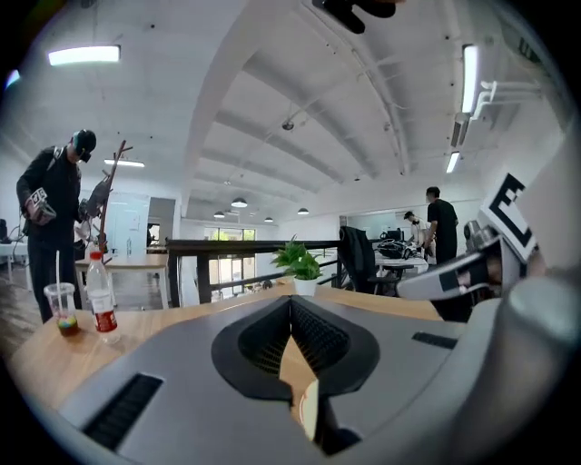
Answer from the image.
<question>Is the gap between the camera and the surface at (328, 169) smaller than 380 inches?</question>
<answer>yes</answer>
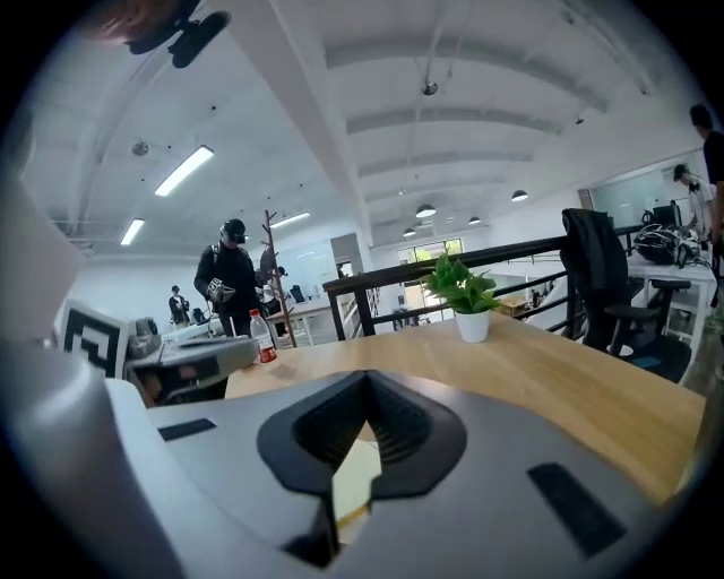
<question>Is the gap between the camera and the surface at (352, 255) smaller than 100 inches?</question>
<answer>no</answer>
